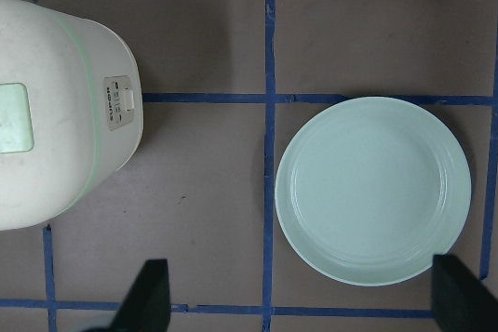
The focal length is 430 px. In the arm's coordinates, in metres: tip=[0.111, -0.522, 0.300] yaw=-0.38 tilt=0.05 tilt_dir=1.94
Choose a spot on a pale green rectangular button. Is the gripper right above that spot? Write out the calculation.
Pale green rectangular button: at (7, 99)
Going straight down, the gripper lands at: (288, 151)
Error right in the image ≈ -0.182 m
Error up in the image ≈ 0.062 m
Image right, in the arm's axes = (cos(yaw), sin(yaw)) = (cos(-0.38), sin(-0.38)) = (0.929, -0.371)
Image up, in the arm's axes = (-sin(yaw), cos(yaw)) = (0.371, 0.929)
Move = error right × image right + error up × image up = -0.182 × (0.929, -0.371) + 0.062 × (0.371, 0.929) = (-0.146, 0.125) m
New position = tip + move = (0.111, -0.522) + (-0.146, 0.125) = (-0.035, -0.397) m
Length of the move = √((-0.146)² + 0.125²) = 0.192 m
Lined up (within 0.02 m)? 0.192 ≥ 0.02, so no
